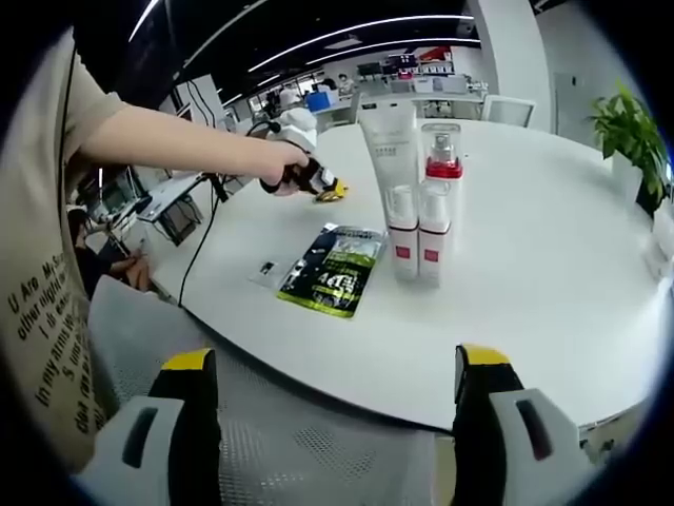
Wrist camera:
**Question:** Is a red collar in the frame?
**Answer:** Yes.

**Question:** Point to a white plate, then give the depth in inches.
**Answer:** Not in this picture.

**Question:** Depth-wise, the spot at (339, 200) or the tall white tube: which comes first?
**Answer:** tall white tube

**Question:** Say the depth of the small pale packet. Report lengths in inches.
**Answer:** 13.5

